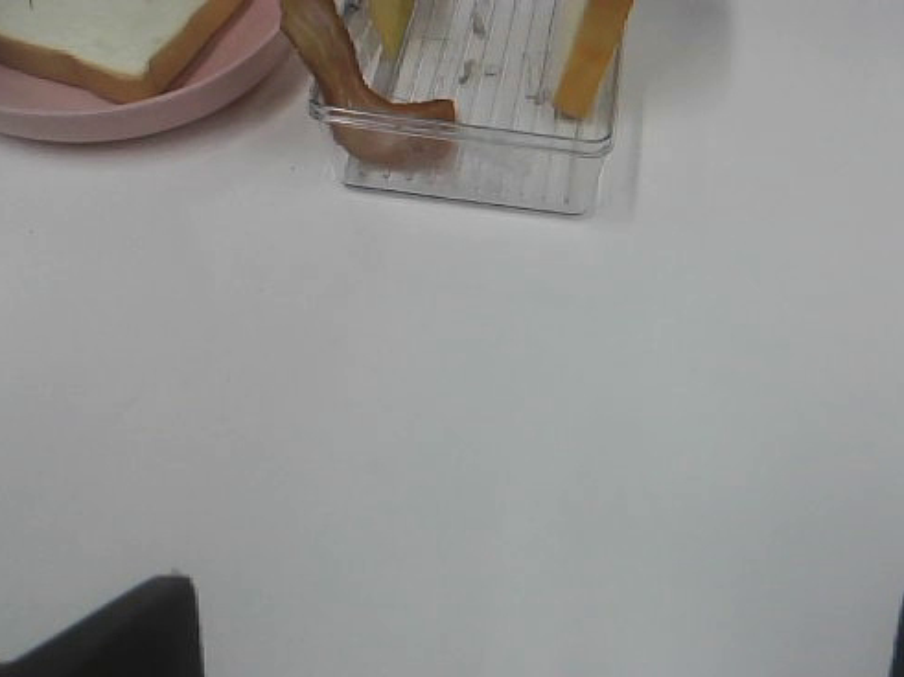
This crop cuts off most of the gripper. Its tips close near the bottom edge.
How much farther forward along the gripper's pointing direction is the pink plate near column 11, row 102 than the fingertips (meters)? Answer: 0.361 m
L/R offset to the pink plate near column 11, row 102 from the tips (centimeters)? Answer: left by 24.6 cm
